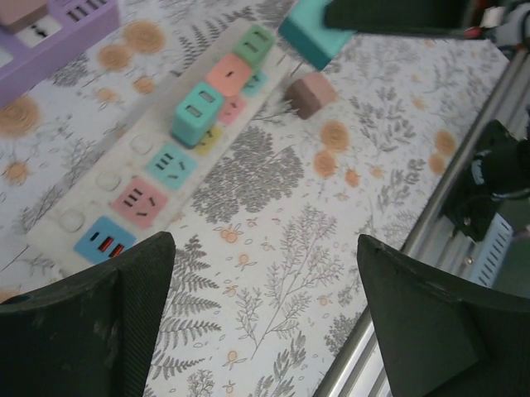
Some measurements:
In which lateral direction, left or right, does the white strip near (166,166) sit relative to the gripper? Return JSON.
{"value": "left"}
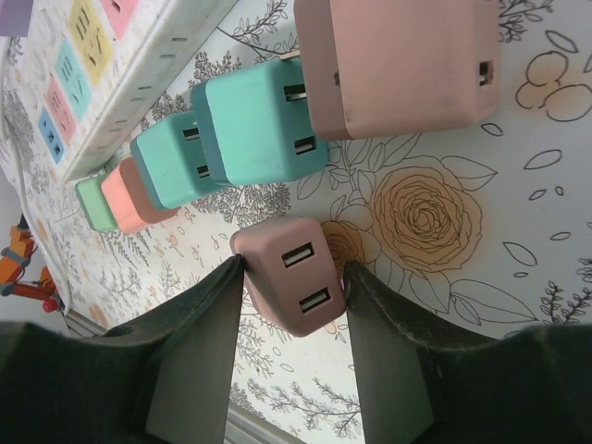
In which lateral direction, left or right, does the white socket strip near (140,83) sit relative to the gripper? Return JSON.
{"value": "left"}
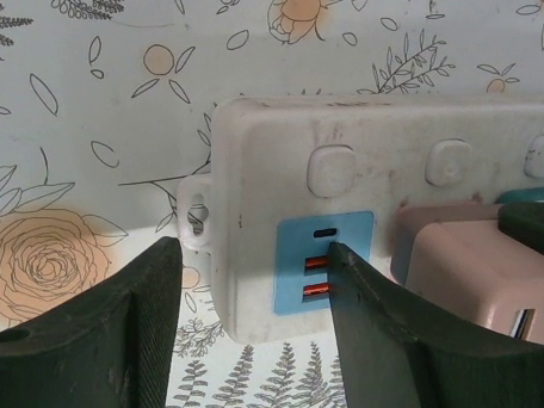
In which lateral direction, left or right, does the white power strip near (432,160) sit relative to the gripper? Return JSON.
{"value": "right"}
